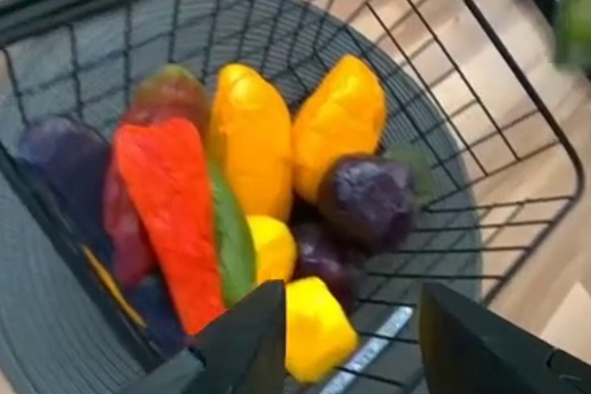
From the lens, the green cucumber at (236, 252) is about 23.5 cm away.
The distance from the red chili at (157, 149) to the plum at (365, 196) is 13.2 cm.
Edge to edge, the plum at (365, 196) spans 5.8 cm.
